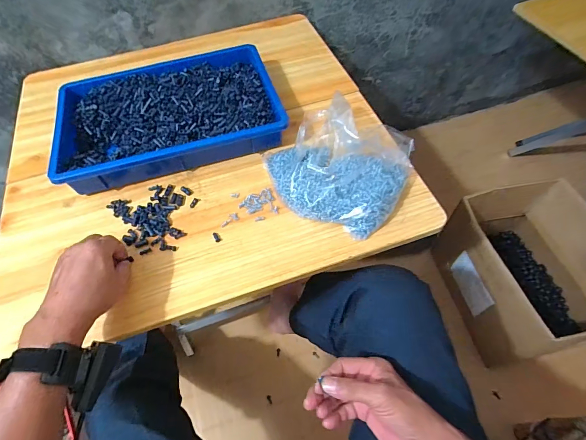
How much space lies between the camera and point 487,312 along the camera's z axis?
83.6 centimetres

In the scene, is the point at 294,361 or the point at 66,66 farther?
the point at 294,361

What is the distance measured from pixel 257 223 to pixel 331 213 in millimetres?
111

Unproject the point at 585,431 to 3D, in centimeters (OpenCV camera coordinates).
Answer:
(51.8, 37.5, 60.5)

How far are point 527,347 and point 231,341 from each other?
705mm

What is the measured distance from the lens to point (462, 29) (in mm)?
1011

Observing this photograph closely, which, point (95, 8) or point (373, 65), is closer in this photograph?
point (95, 8)

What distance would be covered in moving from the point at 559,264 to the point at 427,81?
26.98 inches

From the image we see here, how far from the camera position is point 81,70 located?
74.6 centimetres

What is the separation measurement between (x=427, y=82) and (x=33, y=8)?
108.2 centimetres

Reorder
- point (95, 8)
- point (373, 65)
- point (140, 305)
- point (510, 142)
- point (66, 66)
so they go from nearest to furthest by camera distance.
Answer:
point (140, 305), point (95, 8), point (66, 66), point (373, 65), point (510, 142)

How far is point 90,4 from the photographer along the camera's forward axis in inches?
26.30

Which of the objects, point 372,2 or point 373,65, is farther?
point 373,65

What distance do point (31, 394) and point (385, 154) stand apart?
1.716 feet

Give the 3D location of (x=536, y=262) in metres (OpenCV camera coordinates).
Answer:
(0.690, 0.121, 0.966)

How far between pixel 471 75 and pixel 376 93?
1.288ft

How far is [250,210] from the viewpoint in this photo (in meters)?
0.521

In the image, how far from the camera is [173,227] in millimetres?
511

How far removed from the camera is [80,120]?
1.942 feet

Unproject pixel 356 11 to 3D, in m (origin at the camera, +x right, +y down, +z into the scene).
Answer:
(0.163, -0.535, 0.874)

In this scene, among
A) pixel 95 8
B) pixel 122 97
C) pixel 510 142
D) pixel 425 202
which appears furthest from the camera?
pixel 510 142

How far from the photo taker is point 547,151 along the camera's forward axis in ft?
4.013

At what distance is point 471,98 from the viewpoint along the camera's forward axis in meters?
1.323
